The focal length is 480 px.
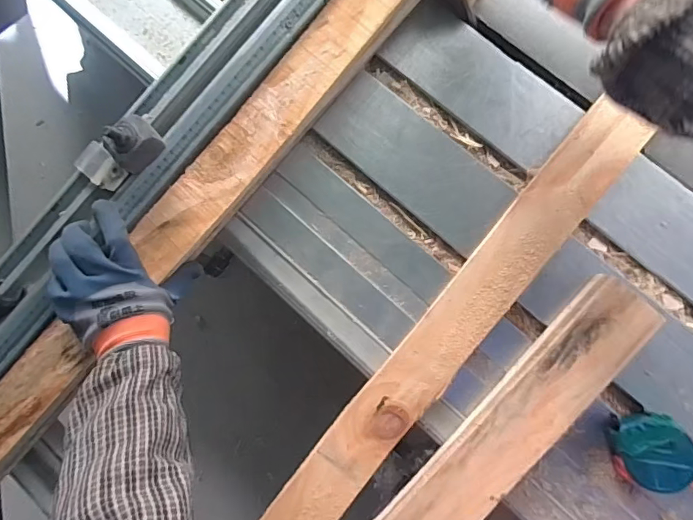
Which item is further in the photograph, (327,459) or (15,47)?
(15,47)

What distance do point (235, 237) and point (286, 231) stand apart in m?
0.060

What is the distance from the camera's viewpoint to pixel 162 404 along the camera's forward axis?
386 mm

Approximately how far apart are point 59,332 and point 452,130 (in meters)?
0.464

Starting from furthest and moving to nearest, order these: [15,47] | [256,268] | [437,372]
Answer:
[15,47]
[256,268]
[437,372]

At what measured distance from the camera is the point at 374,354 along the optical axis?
0.505 meters

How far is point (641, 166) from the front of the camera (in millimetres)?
489

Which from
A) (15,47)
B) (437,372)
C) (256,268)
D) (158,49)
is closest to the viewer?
(437,372)

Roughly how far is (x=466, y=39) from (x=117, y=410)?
0.495 metres

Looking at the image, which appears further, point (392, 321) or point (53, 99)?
point (53, 99)

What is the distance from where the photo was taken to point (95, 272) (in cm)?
44.6

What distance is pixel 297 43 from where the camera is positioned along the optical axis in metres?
0.482

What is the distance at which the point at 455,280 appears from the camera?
19.33 inches

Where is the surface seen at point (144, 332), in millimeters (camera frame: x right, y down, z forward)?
(-187, 66, 431)

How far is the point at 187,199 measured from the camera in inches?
18.79

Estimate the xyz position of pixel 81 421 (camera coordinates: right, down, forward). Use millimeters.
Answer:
(-215, 130, 377)

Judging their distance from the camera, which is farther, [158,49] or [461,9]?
[158,49]

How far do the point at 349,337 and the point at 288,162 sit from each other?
203mm

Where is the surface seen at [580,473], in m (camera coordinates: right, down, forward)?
(0.234, 0.215, 0.510)

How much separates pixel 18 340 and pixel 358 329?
0.355 m

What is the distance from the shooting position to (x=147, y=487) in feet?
1.096

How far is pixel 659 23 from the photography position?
12.19 inches

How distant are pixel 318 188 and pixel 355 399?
22.6cm
